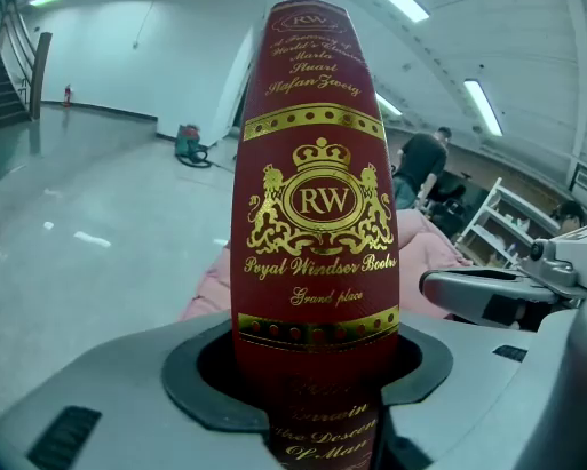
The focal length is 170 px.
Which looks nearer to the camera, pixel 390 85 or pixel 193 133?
pixel 193 133

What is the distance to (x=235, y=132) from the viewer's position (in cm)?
430.9

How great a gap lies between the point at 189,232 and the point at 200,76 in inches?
106.43

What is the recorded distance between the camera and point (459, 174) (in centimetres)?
260.8

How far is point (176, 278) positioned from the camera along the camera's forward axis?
2.943 feet

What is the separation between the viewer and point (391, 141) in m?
4.386

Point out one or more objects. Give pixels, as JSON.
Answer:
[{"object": "dark grey collar", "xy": [189, 385]}]

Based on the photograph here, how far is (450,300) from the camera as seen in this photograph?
94 millimetres

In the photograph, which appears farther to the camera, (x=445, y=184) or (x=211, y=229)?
(x=445, y=184)

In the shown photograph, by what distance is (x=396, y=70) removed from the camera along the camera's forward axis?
2080 millimetres

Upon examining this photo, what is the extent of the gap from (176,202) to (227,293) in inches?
52.05

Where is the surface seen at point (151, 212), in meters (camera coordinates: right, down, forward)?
(-1.147, -0.166, 1.186)

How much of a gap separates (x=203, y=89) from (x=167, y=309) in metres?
3.144

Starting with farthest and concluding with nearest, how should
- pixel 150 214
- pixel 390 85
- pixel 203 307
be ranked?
pixel 390 85 > pixel 150 214 > pixel 203 307

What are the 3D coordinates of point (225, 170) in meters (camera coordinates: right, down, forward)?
(-0.990, -0.919, 2.338)

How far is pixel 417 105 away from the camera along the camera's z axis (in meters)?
2.847

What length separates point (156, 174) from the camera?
5.203 feet

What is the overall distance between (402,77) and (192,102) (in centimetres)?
386.3
